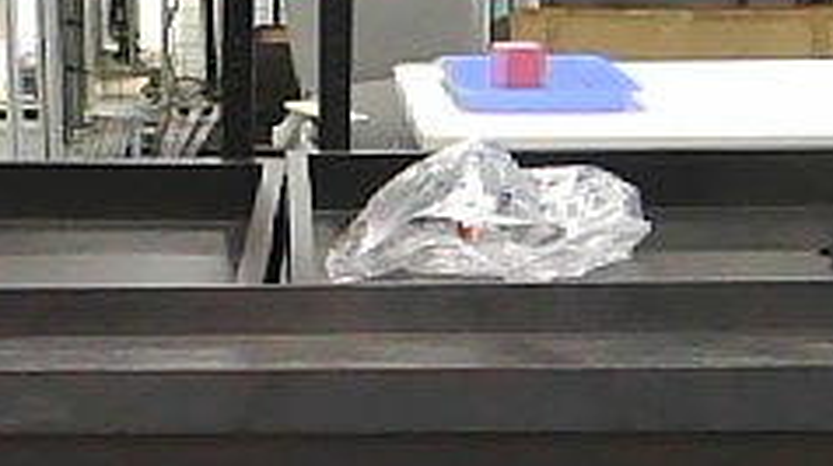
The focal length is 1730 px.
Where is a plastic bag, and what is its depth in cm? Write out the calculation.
Location: (463, 211)
Opposite edges: (362, 211), (642, 211)
Size in pixels = 642 - 362 = 280 px
Real size ≈ 26.0 cm
Depth = focal length * real size / size in pixels = 1730 * 26.0 / 280 = 160.6 cm
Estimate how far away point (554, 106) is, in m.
2.124
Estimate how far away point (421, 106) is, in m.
2.156
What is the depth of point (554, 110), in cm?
210.5
